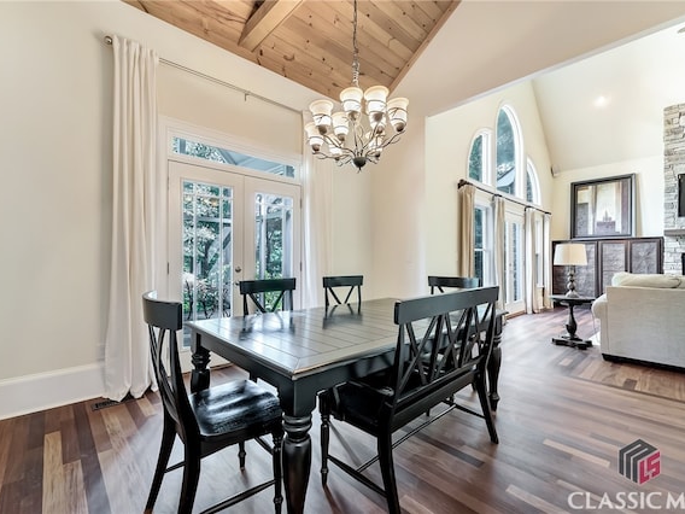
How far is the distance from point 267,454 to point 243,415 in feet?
2.28

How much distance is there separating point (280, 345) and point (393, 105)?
71.8 inches

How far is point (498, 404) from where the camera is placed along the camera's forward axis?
2.54 metres

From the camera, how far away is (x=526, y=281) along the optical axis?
22.2 feet

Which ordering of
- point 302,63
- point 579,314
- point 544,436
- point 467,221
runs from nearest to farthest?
point 544,436
point 302,63
point 467,221
point 579,314

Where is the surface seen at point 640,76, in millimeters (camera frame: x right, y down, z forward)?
(5870, -3554, 6662)

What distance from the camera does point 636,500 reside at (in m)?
1.57

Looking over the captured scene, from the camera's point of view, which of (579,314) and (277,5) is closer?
(277,5)

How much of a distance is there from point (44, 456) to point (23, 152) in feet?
6.77

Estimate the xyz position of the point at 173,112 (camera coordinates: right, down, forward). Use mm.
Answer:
(-1602, -1356, 3026)

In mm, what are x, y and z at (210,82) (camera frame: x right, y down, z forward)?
(-1343, -1762, 3264)

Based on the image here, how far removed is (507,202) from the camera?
6154 millimetres

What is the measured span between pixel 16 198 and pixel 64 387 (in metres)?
1.45

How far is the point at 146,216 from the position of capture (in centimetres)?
274

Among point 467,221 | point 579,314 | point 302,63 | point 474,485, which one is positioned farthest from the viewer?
point 579,314

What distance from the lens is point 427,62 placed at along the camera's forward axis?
4115mm

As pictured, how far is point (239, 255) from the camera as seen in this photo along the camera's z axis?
136 inches

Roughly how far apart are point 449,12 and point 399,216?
2.43 m

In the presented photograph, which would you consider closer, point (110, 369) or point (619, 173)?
point (110, 369)

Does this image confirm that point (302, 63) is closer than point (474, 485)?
No

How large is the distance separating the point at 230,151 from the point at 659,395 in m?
4.43

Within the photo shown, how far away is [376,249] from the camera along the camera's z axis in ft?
15.8

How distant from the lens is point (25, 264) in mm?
2318
